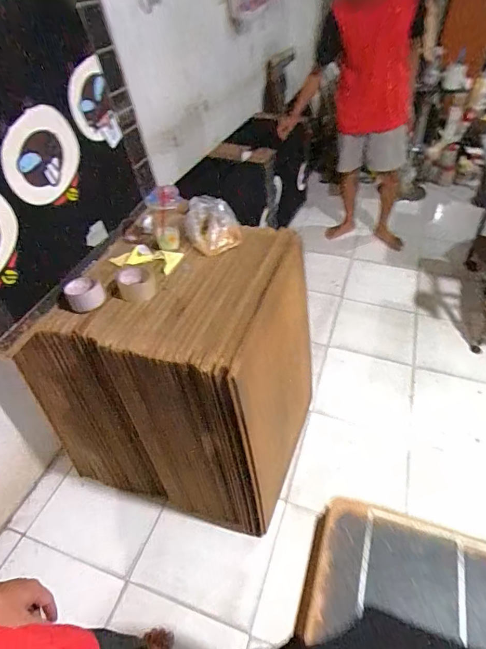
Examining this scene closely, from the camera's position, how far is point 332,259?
8.719 feet

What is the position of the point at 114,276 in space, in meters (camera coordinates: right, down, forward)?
(-0.336, -0.126, 1.054)

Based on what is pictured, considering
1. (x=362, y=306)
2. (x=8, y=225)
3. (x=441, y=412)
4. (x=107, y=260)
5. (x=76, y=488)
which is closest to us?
(x=8, y=225)

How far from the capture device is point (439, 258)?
2635mm

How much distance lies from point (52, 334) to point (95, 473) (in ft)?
2.351

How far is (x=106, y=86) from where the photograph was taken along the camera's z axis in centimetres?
112.3

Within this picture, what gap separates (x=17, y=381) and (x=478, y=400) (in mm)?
1816

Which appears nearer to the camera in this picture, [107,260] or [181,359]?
[181,359]

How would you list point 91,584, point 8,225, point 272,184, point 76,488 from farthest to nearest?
point 272,184, point 76,488, point 91,584, point 8,225

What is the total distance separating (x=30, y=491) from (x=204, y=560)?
691 millimetres

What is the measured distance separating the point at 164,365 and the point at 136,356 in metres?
0.068

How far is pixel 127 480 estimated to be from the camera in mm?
1432

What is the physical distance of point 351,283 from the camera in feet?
7.857

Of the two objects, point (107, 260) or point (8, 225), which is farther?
point (107, 260)

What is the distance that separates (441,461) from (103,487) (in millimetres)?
1273

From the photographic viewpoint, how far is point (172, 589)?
127.4 centimetres

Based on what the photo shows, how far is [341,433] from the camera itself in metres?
1.639

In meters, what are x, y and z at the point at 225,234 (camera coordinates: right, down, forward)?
(-0.050, -0.262, 1.169)

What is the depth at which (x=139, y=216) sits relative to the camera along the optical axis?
1.265 m

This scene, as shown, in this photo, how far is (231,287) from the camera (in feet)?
3.442

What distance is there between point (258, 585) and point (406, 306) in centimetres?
157.9

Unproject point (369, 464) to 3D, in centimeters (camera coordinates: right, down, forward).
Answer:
(47.2, 52.2, 150.8)

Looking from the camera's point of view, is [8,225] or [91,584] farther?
[91,584]
